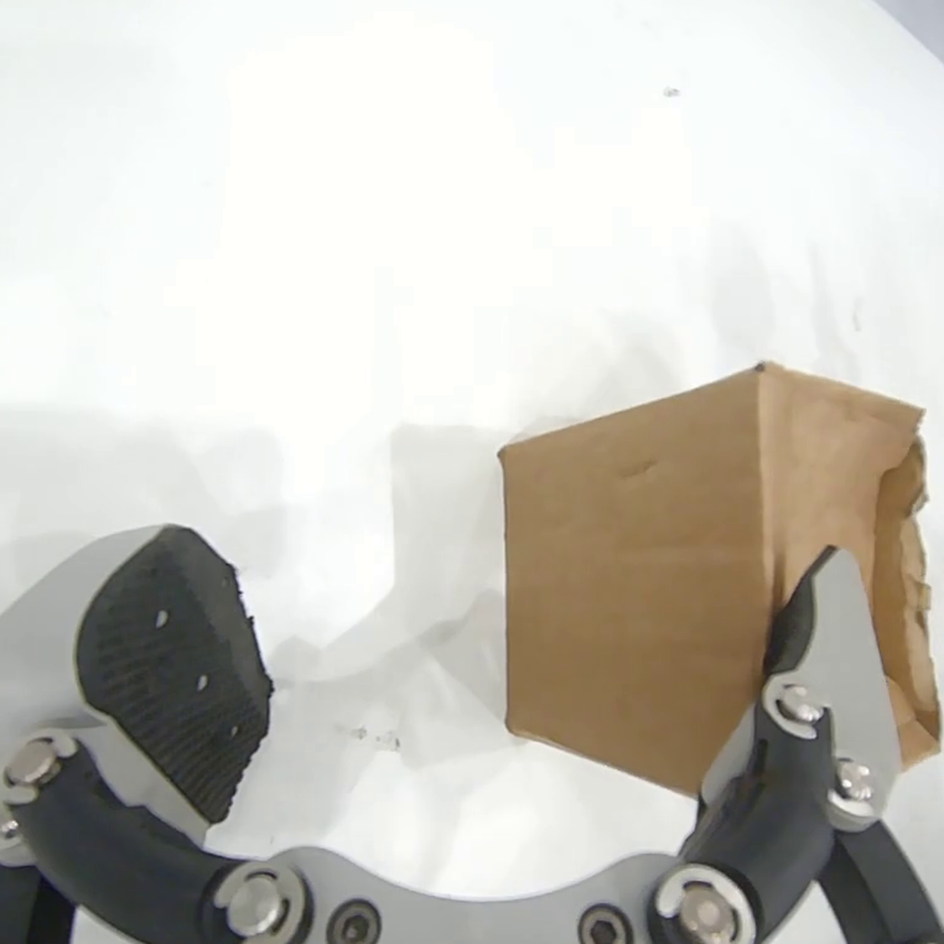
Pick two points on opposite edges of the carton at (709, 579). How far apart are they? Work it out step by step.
Real size ≈ 10.0 cm
Endpoints: (506, 591), (926, 567)
Size in pixels = √((926 - 506)² + (591 - 567)²) = 421 px
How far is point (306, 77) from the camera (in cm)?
14.6
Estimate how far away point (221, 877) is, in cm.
6.3
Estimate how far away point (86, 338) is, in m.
0.117
